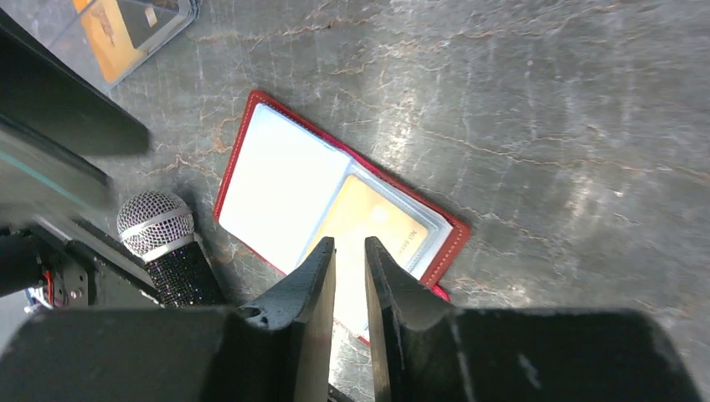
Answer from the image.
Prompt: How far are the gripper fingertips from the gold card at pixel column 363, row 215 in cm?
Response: About 5.7 centimeters.

